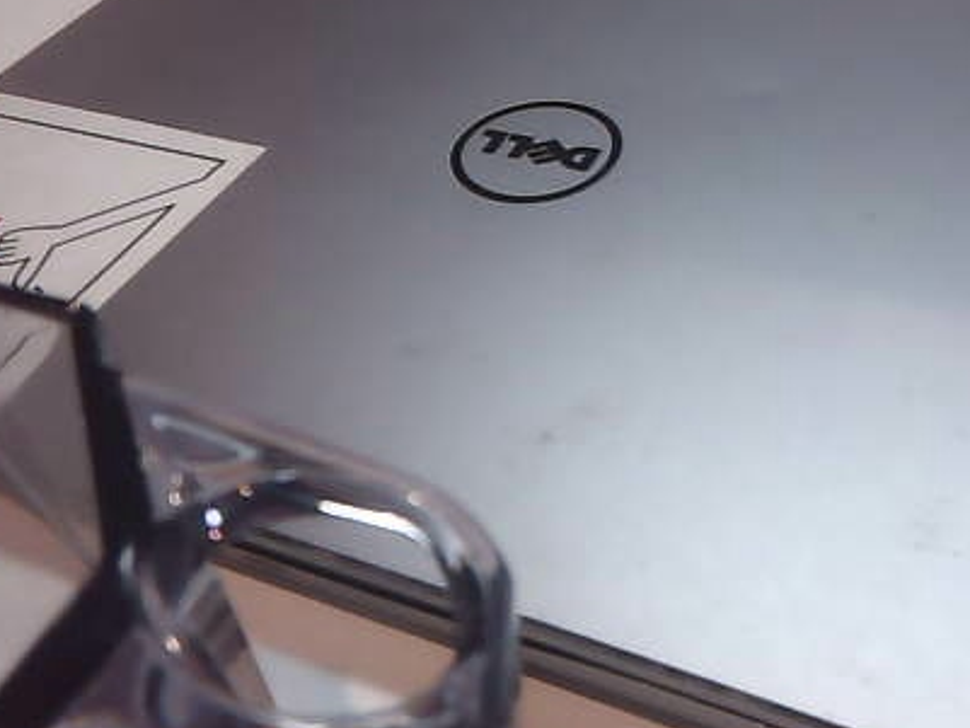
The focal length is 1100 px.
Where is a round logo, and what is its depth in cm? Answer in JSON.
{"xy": [533, 151], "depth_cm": 25.6}
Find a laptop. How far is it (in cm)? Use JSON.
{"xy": [845, 305], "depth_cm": 21.0}
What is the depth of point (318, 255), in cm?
23.7
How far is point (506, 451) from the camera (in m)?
0.194
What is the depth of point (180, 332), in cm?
22.4
